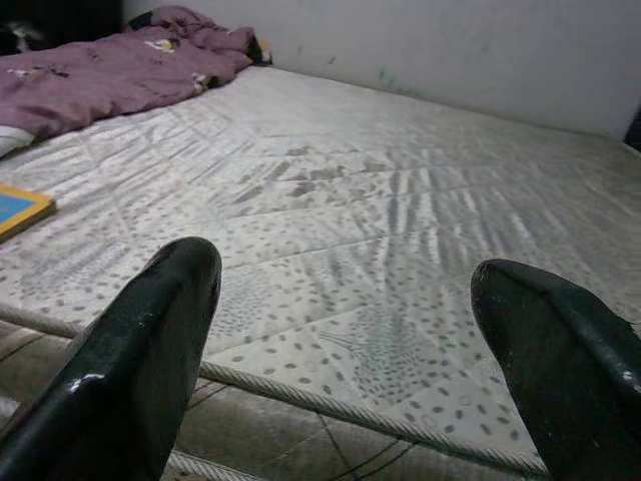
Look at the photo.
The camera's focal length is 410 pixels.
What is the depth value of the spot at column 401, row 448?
27.8 centimeters
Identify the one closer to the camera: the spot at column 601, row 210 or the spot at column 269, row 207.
The spot at column 269, row 207
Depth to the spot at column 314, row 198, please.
57.0 centimeters
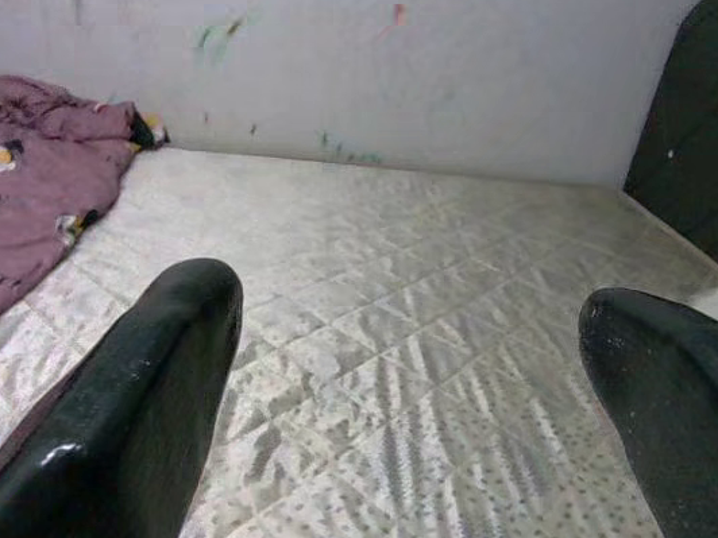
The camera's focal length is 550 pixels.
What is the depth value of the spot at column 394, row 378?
69.4 centimeters
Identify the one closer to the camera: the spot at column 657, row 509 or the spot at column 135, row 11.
The spot at column 657, row 509
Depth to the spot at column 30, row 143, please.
109.7 centimeters
